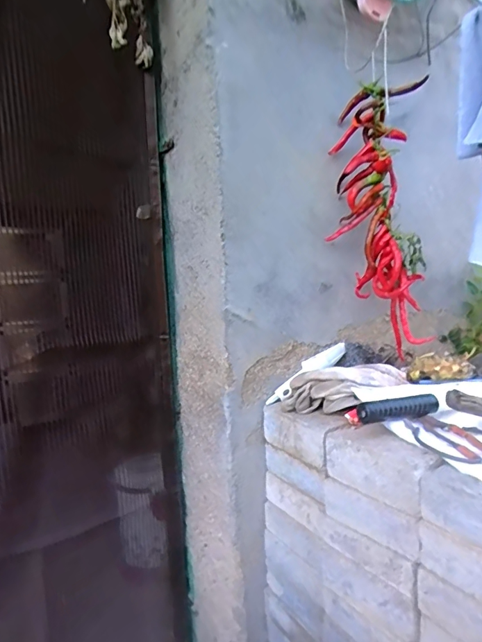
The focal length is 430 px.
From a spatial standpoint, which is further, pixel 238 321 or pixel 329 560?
pixel 238 321

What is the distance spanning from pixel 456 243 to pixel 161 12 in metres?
0.763

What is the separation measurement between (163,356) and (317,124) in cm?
53.3

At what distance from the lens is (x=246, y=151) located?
0.688 m

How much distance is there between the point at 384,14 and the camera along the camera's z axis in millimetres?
768

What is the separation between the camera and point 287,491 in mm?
687

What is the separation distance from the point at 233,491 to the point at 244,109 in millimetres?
620

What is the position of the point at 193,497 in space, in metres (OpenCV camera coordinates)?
(-0.097, 0.361, 0.876)

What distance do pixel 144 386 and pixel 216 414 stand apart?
18.2 cm

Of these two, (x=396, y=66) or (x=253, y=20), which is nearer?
(x=253, y=20)

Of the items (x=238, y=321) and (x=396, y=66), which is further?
(x=396, y=66)

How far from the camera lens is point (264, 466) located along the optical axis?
2.409 feet

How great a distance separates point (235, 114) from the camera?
2.190ft

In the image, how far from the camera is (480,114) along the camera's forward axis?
2.382 feet

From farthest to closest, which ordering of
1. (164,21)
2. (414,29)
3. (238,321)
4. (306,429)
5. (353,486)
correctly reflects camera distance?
(414,29) → (164,21) → (238,321) → (306,429) → (353,486)

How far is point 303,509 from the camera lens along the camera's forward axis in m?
0.655

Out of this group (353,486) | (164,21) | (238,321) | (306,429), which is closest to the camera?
(353,486)

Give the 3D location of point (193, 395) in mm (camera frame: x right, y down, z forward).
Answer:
(-93, 146, 837)

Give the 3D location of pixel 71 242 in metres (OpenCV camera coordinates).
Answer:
(-0.995, -0.463, 2.520)

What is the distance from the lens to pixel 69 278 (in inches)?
103.09

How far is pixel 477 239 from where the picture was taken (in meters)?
0.721

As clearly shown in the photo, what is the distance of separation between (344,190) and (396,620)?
64.8 centimetres

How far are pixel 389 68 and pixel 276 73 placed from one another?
0.275 metres
